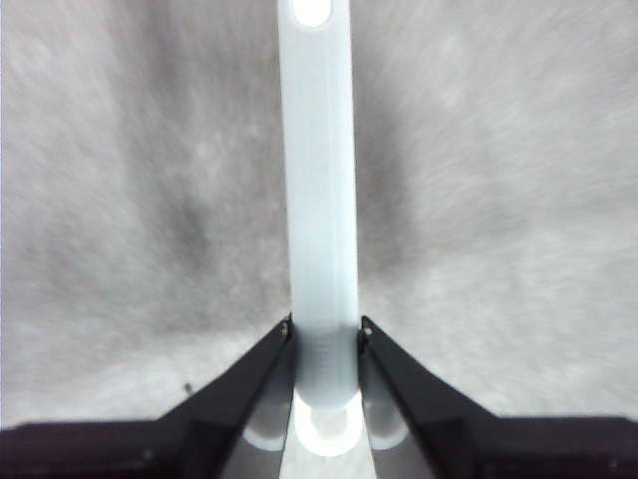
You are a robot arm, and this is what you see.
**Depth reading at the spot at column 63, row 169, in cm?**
17.6

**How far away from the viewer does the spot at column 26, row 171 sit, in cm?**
17.5

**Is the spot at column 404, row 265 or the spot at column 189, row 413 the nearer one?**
spot at column 189, row 413

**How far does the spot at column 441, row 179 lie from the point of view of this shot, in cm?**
19.1

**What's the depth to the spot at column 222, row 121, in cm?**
18.3

